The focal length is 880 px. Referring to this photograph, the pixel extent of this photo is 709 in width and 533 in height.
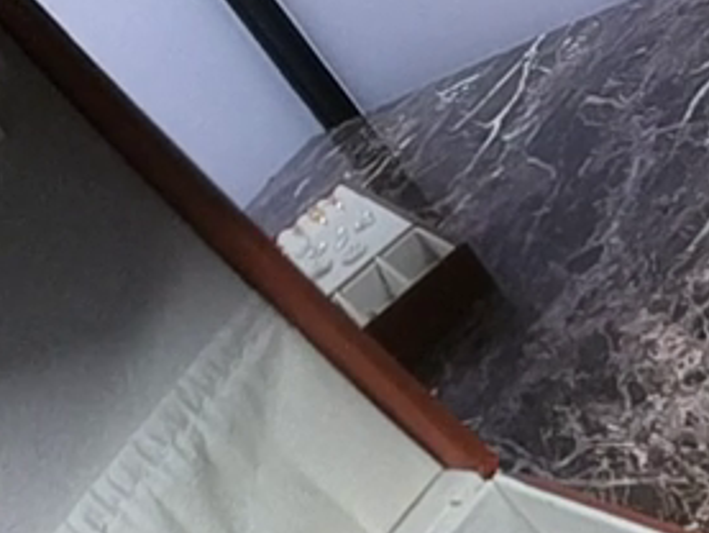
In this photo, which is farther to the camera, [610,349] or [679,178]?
[679,178]

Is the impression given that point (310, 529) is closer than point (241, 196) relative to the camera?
Yes

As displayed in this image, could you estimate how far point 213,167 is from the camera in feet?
2.699

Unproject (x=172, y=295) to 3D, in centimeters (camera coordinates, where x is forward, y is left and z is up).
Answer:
(17.8, 3.7, -0.6)

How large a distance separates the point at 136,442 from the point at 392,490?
5.4 centimetres

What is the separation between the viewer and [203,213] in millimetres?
178

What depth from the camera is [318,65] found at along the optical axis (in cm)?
89.2

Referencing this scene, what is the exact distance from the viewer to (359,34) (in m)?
0.841

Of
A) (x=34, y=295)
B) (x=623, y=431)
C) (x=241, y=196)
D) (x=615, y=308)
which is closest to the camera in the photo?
(x=34, y=295)

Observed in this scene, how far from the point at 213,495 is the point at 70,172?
7.1cm

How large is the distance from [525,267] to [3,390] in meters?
0.245

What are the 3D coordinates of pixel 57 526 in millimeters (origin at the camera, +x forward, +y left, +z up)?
(165, 60, -52)

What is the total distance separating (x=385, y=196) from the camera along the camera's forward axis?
561mm

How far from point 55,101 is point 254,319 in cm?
6.1

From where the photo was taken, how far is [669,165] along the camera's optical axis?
1.148 ft

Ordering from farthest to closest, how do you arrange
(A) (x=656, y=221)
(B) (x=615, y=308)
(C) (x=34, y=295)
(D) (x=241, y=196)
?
1. (D) (x=241, y=196)
2. (A) (x=656, y=221)
3. (B) (x=615, y=308)
4. (C) (x=34, y=295)

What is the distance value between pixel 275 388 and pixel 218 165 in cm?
66.7

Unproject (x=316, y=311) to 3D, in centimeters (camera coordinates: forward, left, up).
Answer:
(18.1, 0.8, -0.9)

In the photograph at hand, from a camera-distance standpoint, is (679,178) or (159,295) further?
(679,178)

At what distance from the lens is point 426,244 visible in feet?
1.324

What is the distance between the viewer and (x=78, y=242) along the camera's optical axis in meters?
0.173

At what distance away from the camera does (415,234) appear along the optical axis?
410 millimetres
